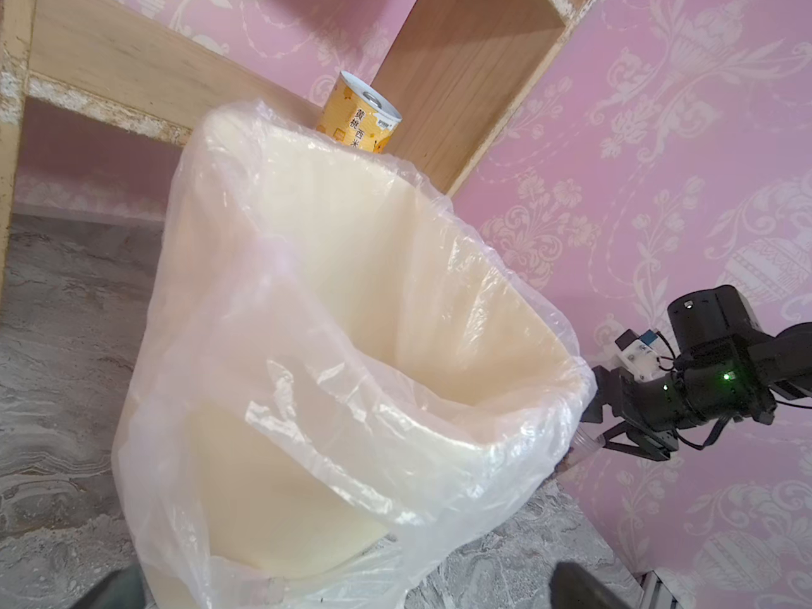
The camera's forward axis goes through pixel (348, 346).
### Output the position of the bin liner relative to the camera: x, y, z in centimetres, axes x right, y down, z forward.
(0.5, 1.3, 13.0)

